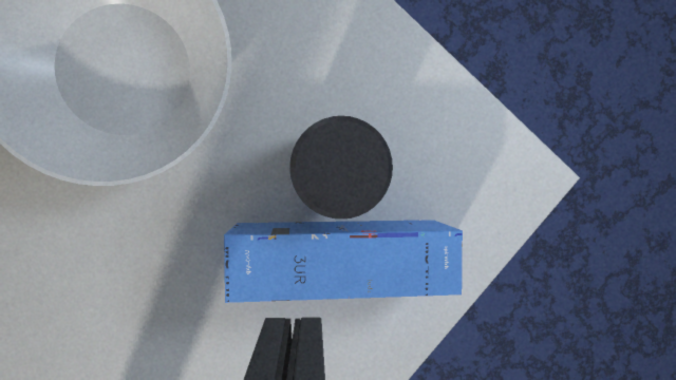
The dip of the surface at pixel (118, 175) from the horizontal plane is 54 degrees.
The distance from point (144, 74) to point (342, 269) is 247 mm.
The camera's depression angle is 84 degrees.
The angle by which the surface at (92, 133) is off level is 43 degrees.
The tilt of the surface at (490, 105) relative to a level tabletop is 1 degree.
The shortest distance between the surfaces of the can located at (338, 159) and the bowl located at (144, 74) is 66 mm.
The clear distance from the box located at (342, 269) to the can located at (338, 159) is 14 mm.
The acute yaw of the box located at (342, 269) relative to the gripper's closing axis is 0 degrees.
